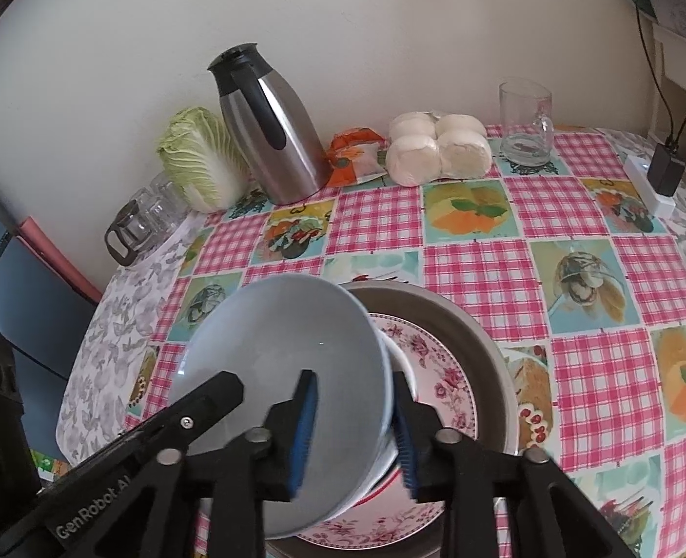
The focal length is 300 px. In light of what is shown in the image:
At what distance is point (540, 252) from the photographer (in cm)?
27.6

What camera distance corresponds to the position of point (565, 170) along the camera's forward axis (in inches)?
13.20

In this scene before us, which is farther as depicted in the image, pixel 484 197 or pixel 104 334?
pixel 104 334

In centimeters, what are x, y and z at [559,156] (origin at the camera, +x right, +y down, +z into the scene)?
(34.4, -20.5, 35.8)

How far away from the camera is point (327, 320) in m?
0.136

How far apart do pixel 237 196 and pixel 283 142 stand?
212 mm

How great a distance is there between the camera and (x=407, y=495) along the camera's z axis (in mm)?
161

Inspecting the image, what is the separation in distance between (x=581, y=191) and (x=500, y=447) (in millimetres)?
357

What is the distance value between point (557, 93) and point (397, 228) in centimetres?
45.7

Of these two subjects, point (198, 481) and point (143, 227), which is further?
point (143, 227)

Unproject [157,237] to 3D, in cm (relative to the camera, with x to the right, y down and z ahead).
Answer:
(-41.7, -9.8, 57.5)

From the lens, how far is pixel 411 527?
0.132 m

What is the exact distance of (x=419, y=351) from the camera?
8.46 inches

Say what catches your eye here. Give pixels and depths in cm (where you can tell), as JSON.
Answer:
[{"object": "white bowl", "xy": [404, 357]}, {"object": "glass mug", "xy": [527, 122]}, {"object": "pink floral plate", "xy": [437, 371], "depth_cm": 20.2}, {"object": "cabbage", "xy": [198, 161], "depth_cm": 43.9}, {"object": "power adapter", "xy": [663, 171]}, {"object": "metal pan", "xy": [490, 356], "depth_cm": 18.0}]

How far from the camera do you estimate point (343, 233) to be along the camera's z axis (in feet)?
1.277

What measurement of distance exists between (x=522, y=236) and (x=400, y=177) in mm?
182

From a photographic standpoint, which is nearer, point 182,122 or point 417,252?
point 417,252

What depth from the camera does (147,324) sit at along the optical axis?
16.95 inches
